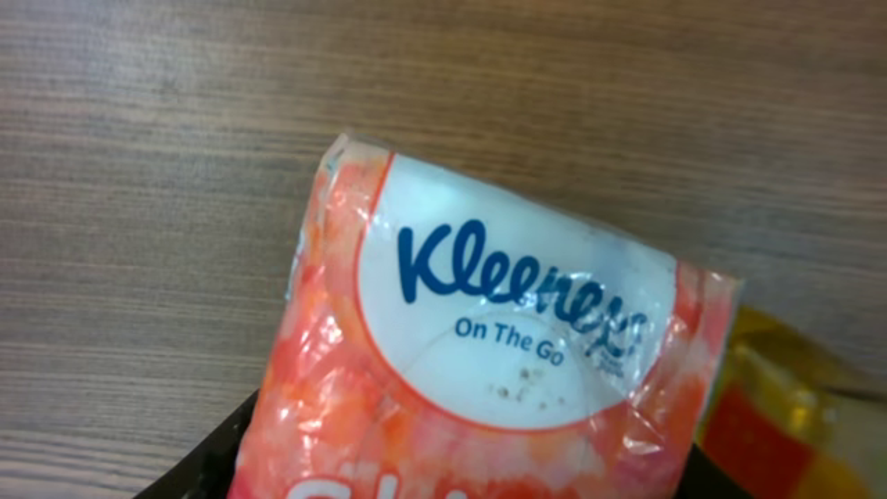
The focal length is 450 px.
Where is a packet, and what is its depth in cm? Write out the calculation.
Position in the image: (501, 341)
Opposite edges: (284, 315), (694, 430)
Span in the image = sqrt((694 - 284)^2 + (430 - 315)^2) = 426 px
Real span: about 5.9 cm
Depth = focal length * real span / span in the image = 450 * 5.9 / 426 = 6.2 cm
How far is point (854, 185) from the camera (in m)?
0.174
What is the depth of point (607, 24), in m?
0.164
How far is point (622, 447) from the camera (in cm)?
6.1
